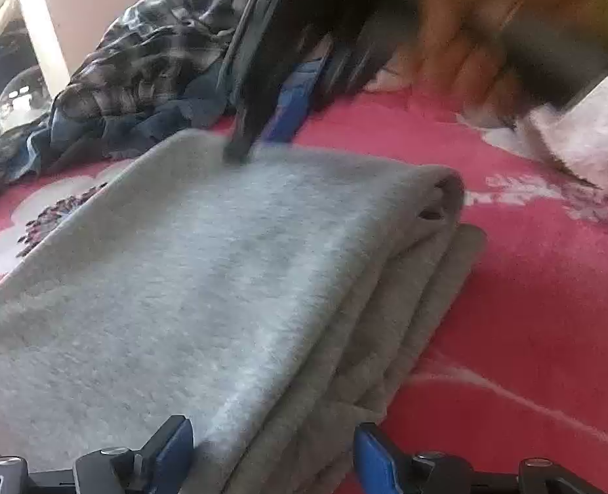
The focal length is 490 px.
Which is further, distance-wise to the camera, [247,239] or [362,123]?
[362,123]

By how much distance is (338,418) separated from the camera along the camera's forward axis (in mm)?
173

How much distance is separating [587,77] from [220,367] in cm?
19.0

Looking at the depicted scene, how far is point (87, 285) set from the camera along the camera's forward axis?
0.790ft

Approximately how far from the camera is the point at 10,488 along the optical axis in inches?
2.82

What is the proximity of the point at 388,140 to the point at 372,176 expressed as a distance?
0.229 m

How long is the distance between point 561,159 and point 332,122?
256mm

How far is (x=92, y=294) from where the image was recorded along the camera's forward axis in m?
0.235

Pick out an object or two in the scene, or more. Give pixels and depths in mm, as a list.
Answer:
- grey garment (205, 277): 223 mm
- red blanket (566, 331): 223 mm

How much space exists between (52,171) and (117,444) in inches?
19.61

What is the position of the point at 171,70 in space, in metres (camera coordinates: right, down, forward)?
(-0.167, -0.232, 0.588)

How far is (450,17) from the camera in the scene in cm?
18.9

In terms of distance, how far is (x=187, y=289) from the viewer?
0.220 m

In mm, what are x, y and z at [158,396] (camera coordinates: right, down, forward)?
(-56, 57, 176)

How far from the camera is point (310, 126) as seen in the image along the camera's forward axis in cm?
52.7

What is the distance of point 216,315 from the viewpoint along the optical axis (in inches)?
7.91

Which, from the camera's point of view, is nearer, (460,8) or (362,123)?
(460,8)
